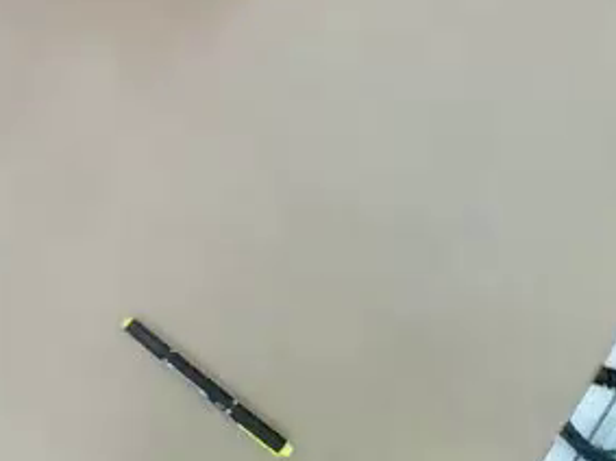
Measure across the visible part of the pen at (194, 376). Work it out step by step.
Actual size ≈ 13.4 cm
Opposite edges: (124, 320), (288, 453)
Size in the image = √((288 - 124)² + (453 - 320)²) = 211 px
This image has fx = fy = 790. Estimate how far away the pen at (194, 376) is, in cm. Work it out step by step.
Depth = focal length × actual size / size in the image = 790 × 13.4 / 211 = 50.2 cm
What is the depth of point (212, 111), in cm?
47.4
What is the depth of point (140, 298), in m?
0.481
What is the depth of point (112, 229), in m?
0.474
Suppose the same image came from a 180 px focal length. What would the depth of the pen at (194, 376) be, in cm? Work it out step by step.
Depth = focal length × actual size / size in the image = 180 × 13.4 / 211 = 11.4 cm
